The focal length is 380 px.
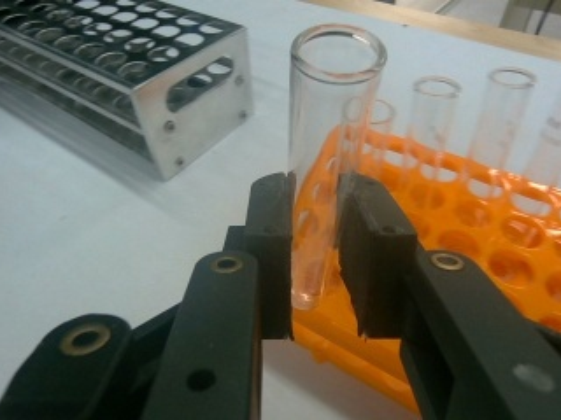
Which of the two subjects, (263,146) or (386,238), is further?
(263,146)

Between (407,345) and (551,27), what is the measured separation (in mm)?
1834

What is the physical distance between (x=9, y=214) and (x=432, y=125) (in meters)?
0.269

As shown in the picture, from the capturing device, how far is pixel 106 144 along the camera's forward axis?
30.3 centimetres

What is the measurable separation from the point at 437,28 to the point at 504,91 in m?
0.386

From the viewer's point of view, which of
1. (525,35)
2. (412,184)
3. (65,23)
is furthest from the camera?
(525,35)

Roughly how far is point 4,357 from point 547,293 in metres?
0.255

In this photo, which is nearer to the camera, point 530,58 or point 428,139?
point 428,139

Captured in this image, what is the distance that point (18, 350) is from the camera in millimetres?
195

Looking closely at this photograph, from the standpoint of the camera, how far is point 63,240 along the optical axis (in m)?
0.241

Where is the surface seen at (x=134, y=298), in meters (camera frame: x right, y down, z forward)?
(-0.081, 0.049, 0.213)

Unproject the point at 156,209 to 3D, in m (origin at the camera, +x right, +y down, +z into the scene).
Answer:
(-0.082, -0.001, 0.256)

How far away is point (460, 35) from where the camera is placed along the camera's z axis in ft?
1.451

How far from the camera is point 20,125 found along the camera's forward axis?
326 millimetres

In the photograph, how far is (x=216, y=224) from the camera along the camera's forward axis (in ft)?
0.803

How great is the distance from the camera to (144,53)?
244 millimetres

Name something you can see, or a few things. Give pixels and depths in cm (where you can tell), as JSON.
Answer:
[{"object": "glass tube", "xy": [323, 158]}, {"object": "orange rack", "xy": [547, 263], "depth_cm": 15.8}]

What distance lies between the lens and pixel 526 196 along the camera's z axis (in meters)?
0.183
